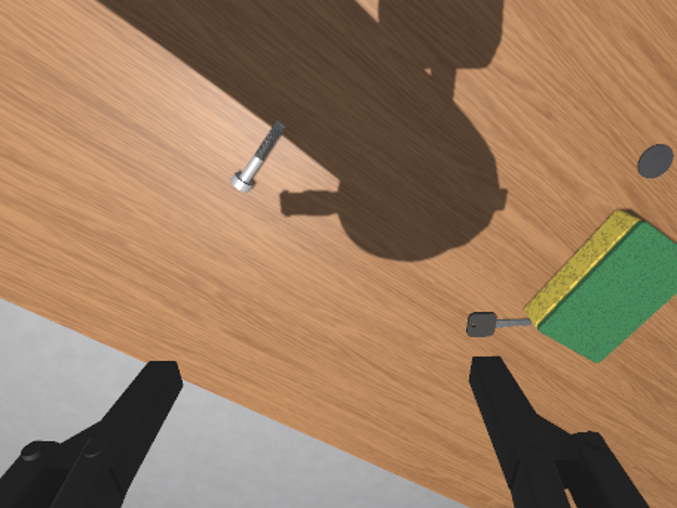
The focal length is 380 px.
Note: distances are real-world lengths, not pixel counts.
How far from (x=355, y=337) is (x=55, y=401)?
54.99 inches

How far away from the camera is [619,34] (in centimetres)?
24.1

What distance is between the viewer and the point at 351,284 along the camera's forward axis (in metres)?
0.324

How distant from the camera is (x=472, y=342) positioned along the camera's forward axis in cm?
35.0

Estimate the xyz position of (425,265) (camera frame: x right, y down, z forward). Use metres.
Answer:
(0.075, 0.010, 0.316)

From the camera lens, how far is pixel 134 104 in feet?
0.869

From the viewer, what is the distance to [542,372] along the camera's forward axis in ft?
1.201

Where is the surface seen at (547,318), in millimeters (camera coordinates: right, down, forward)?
(174, 54, 303)

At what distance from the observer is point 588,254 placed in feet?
0.968

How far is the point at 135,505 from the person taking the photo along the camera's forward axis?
1.536 metres

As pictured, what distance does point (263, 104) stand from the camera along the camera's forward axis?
0.864 ft
